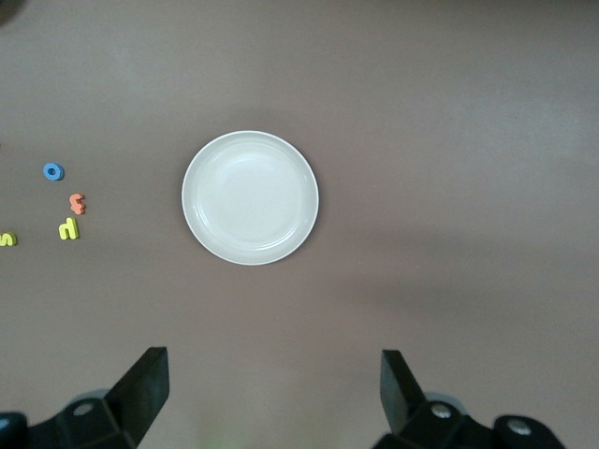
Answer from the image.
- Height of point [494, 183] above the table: 0 cm
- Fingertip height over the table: 40 cm
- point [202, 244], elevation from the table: 2 cm
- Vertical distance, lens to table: 55 cm
